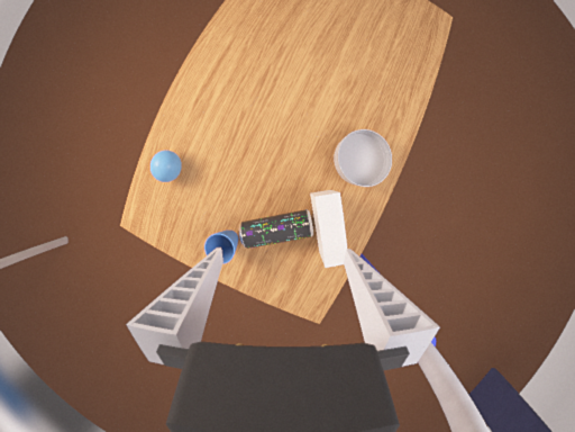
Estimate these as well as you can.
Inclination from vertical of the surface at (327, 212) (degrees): 90 degrees
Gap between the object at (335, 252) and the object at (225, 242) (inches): 5.9 inches
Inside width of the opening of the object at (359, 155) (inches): 4.0 inches
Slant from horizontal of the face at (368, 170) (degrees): 0 degrees
